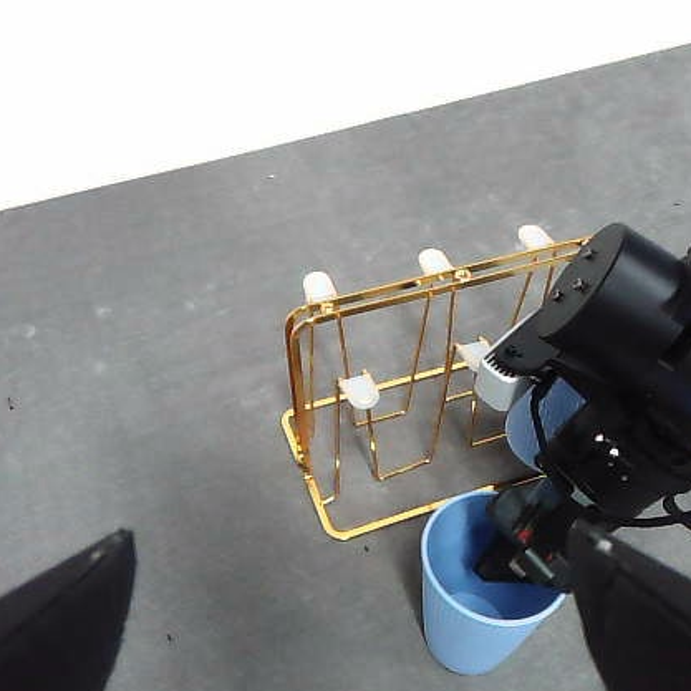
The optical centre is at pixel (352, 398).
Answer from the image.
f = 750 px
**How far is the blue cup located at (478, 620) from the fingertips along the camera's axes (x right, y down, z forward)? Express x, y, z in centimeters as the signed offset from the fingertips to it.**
(6.7, 9.1, 26.7)

